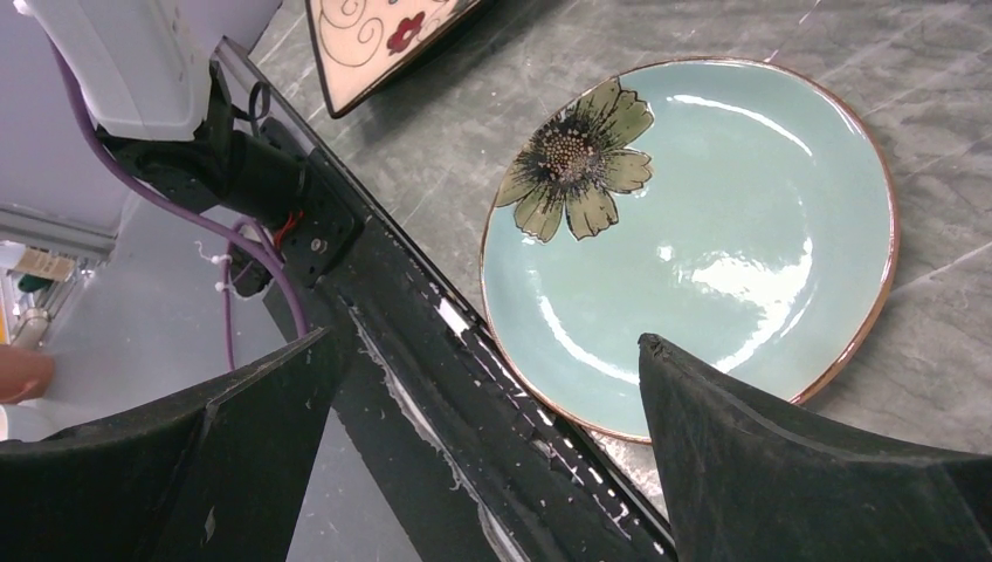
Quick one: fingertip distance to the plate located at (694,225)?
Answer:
Distance is 159 mm.
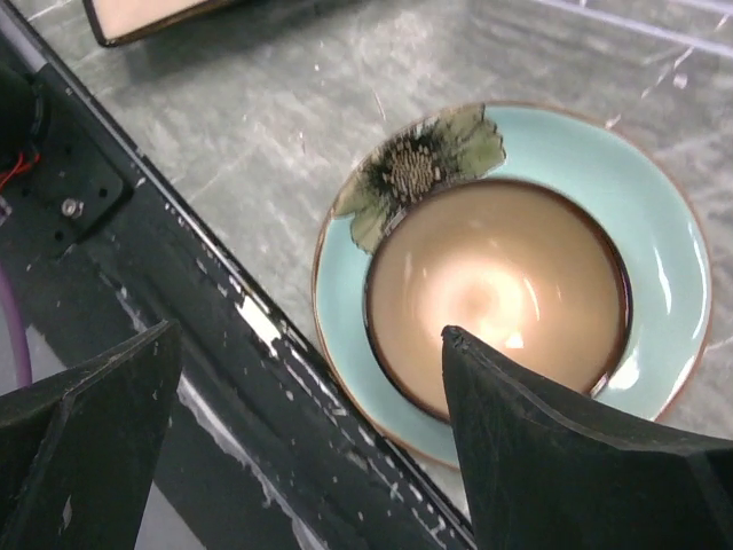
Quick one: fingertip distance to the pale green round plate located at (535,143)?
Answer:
Distance is 193 mm.
